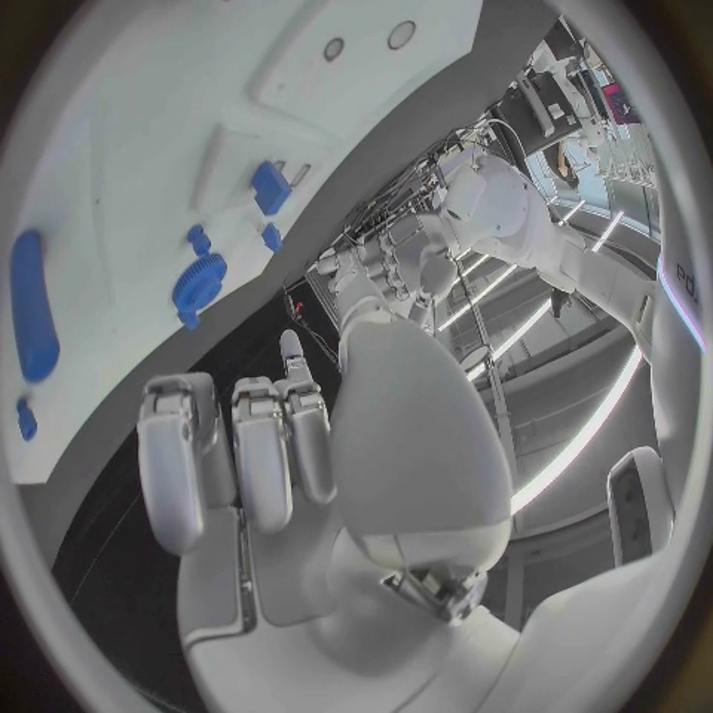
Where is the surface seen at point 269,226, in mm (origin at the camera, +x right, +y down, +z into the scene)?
(-92, -118, 198)

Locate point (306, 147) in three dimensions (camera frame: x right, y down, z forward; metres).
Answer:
(-0.034, -0.131, 0.122)

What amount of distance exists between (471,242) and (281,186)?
22.2cm

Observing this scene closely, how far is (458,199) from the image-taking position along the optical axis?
0.161 metres

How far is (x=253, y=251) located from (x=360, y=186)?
0.237 meters

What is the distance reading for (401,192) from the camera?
51.2 cm

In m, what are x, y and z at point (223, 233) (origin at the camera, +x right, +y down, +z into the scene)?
(-0.113, -0.087, 0.145)

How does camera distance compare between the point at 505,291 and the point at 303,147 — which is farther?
the point at 505,291

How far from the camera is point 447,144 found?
38.6cm

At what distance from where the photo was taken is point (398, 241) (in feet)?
0.789

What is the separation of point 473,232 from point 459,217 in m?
0.038

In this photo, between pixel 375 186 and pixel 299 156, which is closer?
pixel 299 156

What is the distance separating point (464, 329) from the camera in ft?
13.637

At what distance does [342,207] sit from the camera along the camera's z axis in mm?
380

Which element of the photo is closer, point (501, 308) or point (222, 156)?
point (222, 156)

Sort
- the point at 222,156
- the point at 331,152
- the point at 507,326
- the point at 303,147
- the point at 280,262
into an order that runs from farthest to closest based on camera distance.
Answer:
the point at 507,326 → the point at 280,262 → the point at 331,152 → the point at 303,147 → the point at 222,156

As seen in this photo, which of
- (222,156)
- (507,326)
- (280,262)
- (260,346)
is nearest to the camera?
(222,156)

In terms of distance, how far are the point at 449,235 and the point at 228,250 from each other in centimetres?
25.1

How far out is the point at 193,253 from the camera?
0.127m

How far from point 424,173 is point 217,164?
609 millimetres

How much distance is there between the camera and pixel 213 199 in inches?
3.69

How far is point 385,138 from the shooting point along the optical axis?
0.211 m

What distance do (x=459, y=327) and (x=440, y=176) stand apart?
418.3cm
